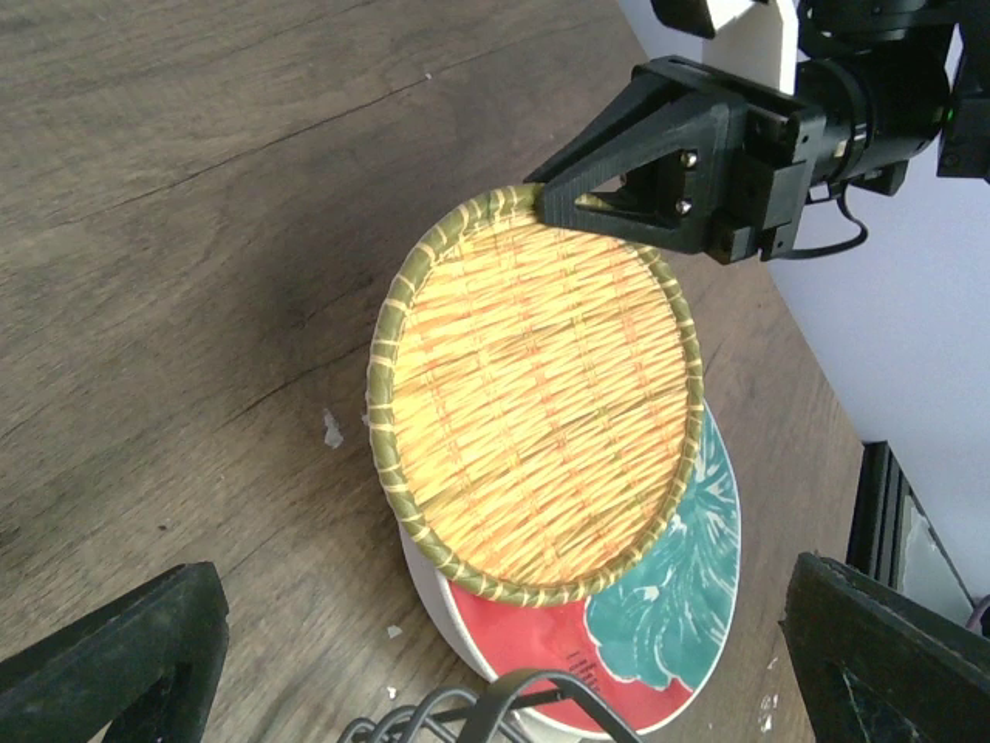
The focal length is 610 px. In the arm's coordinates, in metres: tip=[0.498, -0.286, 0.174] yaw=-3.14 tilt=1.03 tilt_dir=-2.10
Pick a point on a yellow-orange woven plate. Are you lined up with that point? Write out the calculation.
Yellow-orange woven plate: pixel (537, 409)
Spot straight below the gripper: (208, 616)
Gap right in the image ≈ 0.116 m
Gap up in the image ≈ 0.090 m
Image right, in the arm's axes = (cos(yaw), sin(yaw)) = (cos(-3.14), sin(-3.14)) = (-1.000, -0.002)
Image up, in the arm's axes = (-sin(yaw), cos(yaw)) = (0.002, -1.000)
Move = gap right × image right + gap up × image up = 0.116 × (-1.000, -0.002) + 0.090 × (0.002, -1.000) = (-0.116, -0.090) m
Goal = tip + move = (0.498, -0.286) + (-0.116, -0.090) = (0.382, -0.376) m
Distance to move = √((-0.116)² + (-0.090)²) = 0.147 m
Lined up (within 0.02 m)? 0.147 ≥ 0.02, so no
